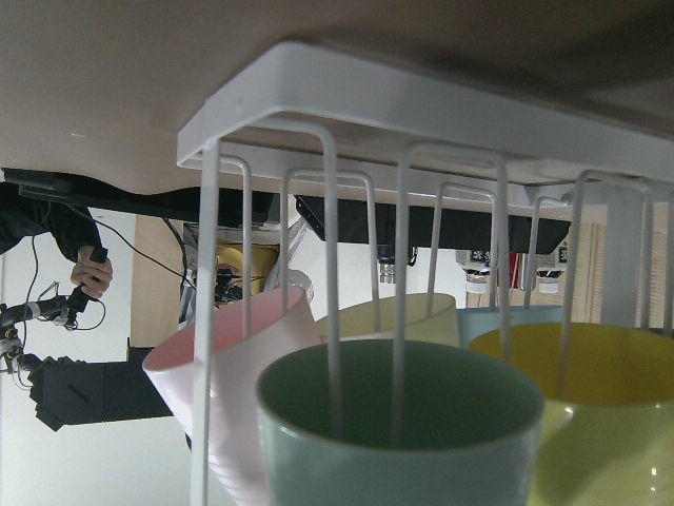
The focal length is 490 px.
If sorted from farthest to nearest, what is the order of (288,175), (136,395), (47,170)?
(136,395), (47,170), (288,175)

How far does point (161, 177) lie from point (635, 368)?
32.3 cm

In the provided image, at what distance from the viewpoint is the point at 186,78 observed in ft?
0.452

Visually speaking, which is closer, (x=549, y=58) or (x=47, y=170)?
(x=549, y=58)

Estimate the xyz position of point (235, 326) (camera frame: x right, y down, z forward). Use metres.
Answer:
(-0.051, 0.035, 0.242)

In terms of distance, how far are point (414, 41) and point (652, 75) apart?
5.8 cm

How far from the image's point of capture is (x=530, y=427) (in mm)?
109

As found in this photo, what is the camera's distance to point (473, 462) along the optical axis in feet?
0.323

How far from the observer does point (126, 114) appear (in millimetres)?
184

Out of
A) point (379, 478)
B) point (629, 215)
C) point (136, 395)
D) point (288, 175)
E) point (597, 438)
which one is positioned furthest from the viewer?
point (136, 395)

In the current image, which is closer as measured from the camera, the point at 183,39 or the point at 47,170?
the point at 183,39

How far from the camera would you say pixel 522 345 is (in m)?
0.194

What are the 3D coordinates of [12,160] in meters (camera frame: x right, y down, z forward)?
(-0.231, -0.068, 0.346)

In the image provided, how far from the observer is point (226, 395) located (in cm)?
18.6

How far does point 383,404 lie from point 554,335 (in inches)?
3.15

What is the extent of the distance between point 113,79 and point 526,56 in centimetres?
11.2

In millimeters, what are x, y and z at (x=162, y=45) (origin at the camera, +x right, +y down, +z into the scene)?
(-41, -49, 113)

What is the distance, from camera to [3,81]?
150mm

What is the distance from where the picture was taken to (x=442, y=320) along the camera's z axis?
0.741 ft

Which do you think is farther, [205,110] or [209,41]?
[205,110]

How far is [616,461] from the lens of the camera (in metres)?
0.136

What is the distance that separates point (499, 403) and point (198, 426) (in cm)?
9.4

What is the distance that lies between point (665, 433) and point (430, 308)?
0.126 metres
